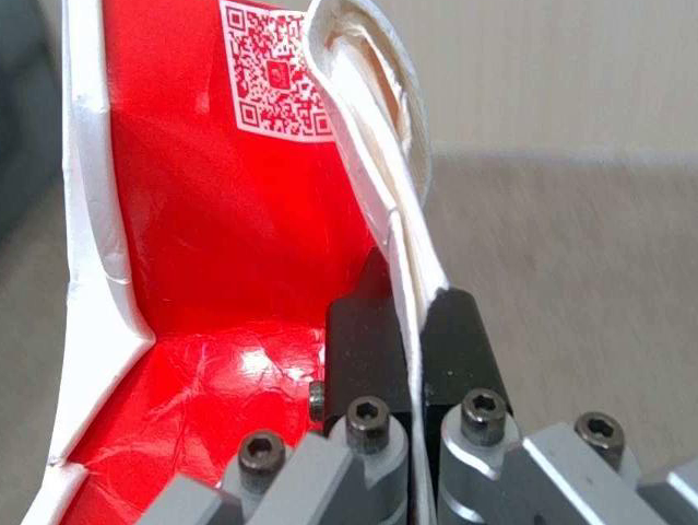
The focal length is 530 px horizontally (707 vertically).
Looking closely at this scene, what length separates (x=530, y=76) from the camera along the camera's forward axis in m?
0.673

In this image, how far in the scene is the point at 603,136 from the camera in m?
0.691

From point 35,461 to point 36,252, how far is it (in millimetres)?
338

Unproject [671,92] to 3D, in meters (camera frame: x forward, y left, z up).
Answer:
(0.625, -0.378, 0.149)

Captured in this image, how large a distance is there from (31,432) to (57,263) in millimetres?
260

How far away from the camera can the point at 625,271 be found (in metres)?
0.683

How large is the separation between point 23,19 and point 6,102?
10.7 centimetres

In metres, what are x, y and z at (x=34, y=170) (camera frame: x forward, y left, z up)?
(0.893, 0.532, 0.117)

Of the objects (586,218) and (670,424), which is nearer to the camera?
(670,424)

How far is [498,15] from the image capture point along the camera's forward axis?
0.637 metres

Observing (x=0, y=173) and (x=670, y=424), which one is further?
(x=0, y=173)

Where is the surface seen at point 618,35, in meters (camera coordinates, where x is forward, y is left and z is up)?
(0.602, -0.304, 0.191)

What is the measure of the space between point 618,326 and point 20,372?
0.788 metres

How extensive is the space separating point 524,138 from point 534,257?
12.4 cm

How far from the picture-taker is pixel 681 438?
0.529 metres

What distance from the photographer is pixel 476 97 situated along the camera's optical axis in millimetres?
718

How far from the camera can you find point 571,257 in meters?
0.713

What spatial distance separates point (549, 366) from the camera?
1.992 feet

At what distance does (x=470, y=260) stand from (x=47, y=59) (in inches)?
29.01

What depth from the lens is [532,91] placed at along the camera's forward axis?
2.251 ft
